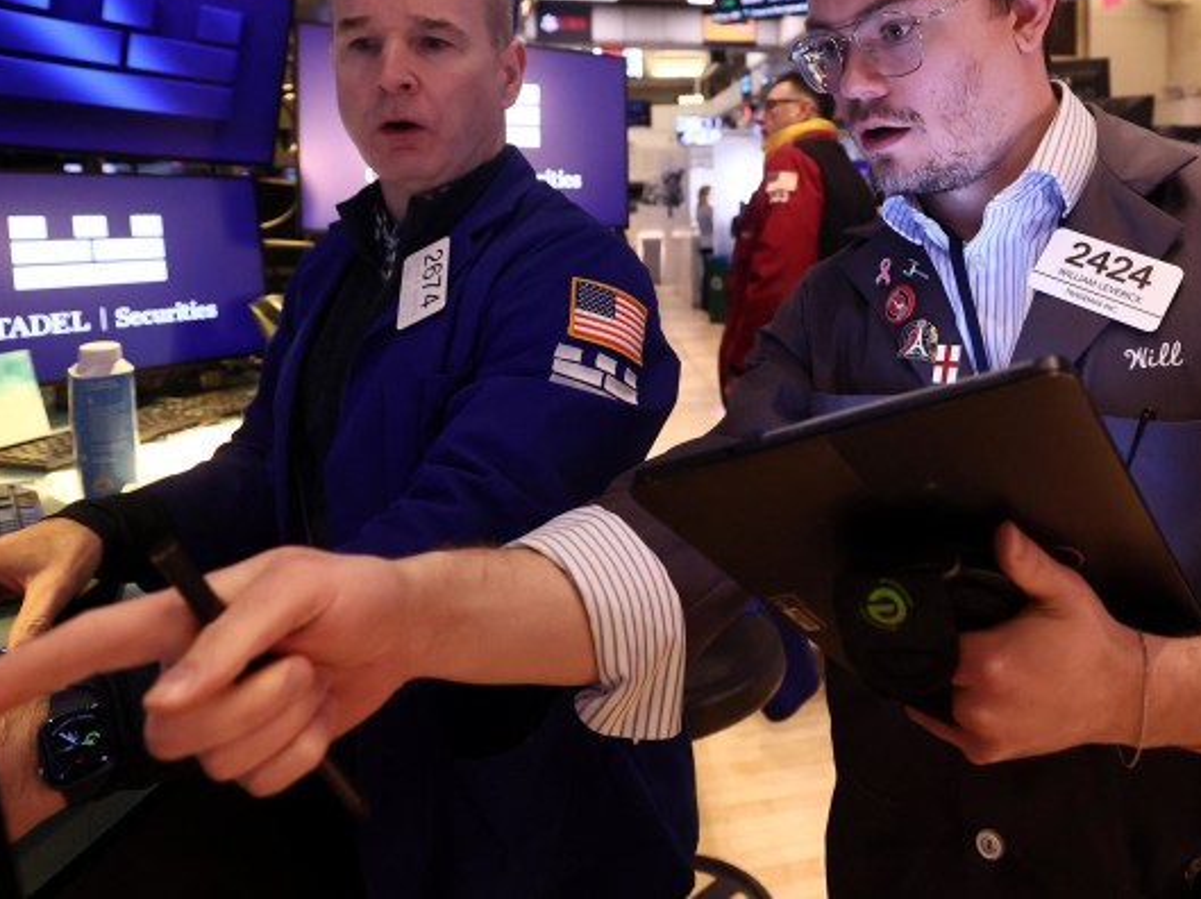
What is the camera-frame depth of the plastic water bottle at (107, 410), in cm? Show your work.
Edge pixels: (99, 340), (105, 497)
Real size parallel to the image plane ~ 25.2 cm
Size in pixels = sqrt((105 - 99)**2 + (497 - 340)**2) = 157 px
Focal length ~ 970 px
Depth = focal length * real size / size in pixels = 970 * 25.2 / 157 = 155.7 cm
